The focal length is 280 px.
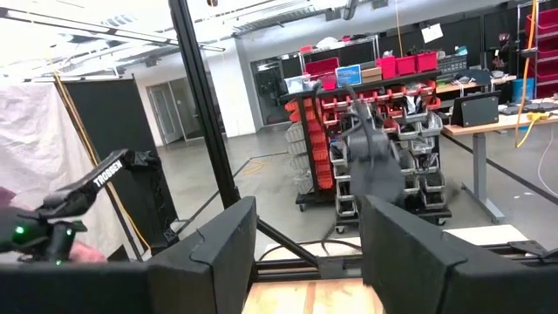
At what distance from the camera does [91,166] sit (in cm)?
232.1

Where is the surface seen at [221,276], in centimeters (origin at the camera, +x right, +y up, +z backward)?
(-1.4, -2.7, -6.5)

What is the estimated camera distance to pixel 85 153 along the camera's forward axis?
7.534 feet

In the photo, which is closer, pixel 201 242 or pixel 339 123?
pixel 201 242

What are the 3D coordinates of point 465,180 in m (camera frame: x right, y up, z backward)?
(1.941, -0.224, -2.914)

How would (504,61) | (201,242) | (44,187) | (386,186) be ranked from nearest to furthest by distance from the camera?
1. (201,242)
2. (386,186)
3. (44,187)
4. (504,61)

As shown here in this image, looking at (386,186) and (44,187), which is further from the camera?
(44,187)

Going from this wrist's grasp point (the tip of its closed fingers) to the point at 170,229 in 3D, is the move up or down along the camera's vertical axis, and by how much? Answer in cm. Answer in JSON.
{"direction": "down", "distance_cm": 19.7}

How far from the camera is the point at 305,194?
3.116m

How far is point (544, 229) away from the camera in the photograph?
196.6 centimetres

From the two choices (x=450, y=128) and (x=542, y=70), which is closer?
(x=450, y=128)

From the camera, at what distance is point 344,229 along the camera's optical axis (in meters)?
2.417

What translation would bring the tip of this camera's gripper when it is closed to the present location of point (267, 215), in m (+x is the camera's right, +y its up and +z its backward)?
(-0.149, -0.591, -2.884)

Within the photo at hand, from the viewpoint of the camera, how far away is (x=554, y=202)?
224.2 cm

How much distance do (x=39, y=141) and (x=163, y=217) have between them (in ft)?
5.933

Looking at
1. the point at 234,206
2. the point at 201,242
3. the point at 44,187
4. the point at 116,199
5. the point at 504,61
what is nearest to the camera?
the point at 201,242

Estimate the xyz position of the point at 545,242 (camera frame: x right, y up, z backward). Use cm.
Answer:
(177.7, -55.8, -185.8)

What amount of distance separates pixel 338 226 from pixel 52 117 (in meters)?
2.447

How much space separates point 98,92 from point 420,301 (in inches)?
124.74

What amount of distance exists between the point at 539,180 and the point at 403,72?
70.35 inches

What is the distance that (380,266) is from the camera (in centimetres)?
8.9

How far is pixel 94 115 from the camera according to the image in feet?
8.143

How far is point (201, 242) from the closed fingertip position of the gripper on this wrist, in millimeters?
51

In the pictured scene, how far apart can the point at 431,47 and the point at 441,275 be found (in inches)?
217.63

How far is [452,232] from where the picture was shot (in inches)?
33.17

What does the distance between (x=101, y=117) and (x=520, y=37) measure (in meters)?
5.505

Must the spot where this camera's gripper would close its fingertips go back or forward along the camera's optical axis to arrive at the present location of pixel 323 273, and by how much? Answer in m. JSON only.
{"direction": "forward", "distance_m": 0.656}
